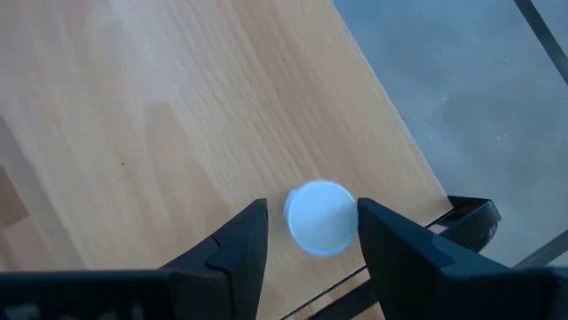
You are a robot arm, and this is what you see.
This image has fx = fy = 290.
Report fingertip-to-white cap range. Approx. 7 mm
